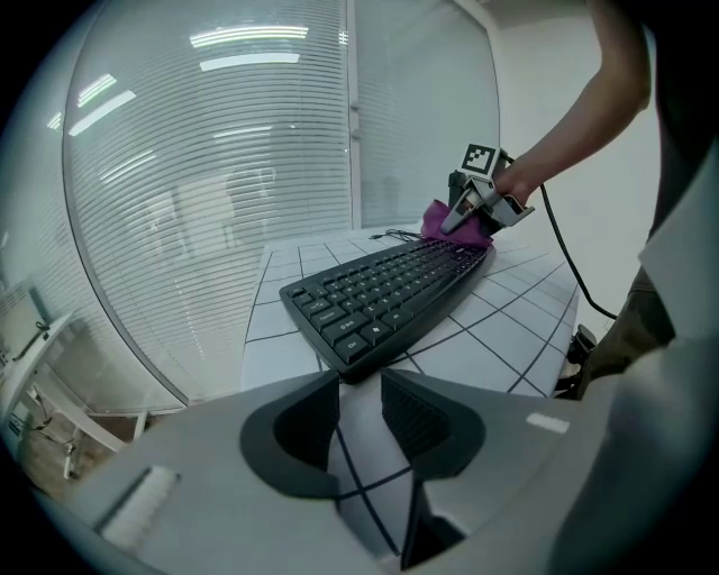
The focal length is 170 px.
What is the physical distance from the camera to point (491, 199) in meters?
0.224

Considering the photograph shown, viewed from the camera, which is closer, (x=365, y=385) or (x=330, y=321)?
(x=365, y=385)

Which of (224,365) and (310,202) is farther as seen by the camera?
(224,365)

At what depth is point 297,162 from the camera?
0.447 metres

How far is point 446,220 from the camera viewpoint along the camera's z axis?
0.312 metres

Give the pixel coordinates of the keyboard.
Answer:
(387, 293)

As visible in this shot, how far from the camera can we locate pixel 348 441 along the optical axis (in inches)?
3.03

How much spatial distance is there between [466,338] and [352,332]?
0.109 m

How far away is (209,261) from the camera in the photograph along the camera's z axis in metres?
0.459

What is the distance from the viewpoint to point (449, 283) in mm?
190

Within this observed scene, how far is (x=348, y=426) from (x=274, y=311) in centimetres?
14.9

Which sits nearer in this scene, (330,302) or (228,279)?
(330,302)

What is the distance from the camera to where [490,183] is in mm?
215

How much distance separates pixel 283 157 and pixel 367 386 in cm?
61.9

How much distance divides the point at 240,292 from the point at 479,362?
2.276 feet

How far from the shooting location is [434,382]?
2.95 inches

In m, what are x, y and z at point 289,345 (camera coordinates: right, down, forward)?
(-0.064, 0.053, 0.144)

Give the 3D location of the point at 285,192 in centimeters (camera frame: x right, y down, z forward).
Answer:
(-23.8, -30.5, 47.9)
